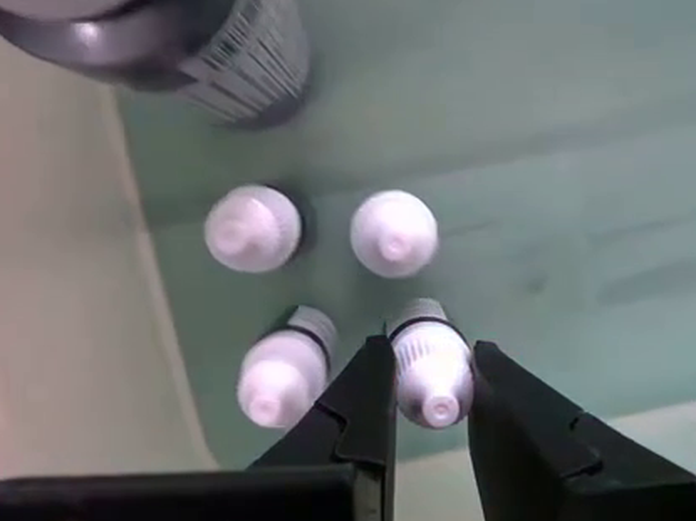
**Question:** Which one is more distant from the lens: the small white-capped food coloring bottle @ column 428, row 359 or point column 478, row 243?
(A) point column 478, row 243
(B) the small white-capped food coloring bottle @ column 428, row 359
**Answer:** (A)

**Question:** Quick one: point column 509, row 392 or point column 329, row 287, which is farther out from the camera?
(A) point column 509, row 392
(B) point column 329, row 287
**Answer:** (B)

**Question:** Determine whether point column 148, row 478 or the larger dark bottle @ column 218, row 46 is closer to the camera.
(A) point column 148, row 478
(B) the larger dark bottle @ column 218, row 46
**Answer:** (A)

**Question:** Which of point column 584, row 99 and point column 492, row 479 is at the greater distance from the camera?
(A) point column 492, row 479
(B) point column 584, row 99
**Answer:** (B)

**Question:** The small white-capped food coloring bottle @ column 428, row 359 is how far from point column 478, row 243?
(A) 5.9 centimetres
(B) 2.7 centimetres
**Answer:** (A)

**Question:** how far away is point column 297, row 310 from the camera in this shot
(A) 49.5 centimetres
(B) 21.8 centimetres
(C) 32.9 centimetres
(D) 14.5 centimetres
**Answer:** (D)

